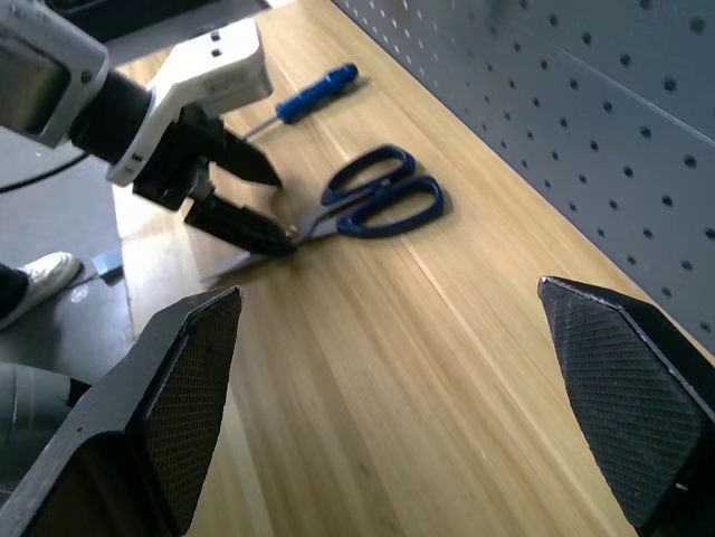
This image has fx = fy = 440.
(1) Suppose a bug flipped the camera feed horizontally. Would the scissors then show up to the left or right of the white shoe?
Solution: left
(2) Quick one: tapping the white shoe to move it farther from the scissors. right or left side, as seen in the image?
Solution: right
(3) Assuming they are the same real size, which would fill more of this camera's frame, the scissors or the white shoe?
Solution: the scissors
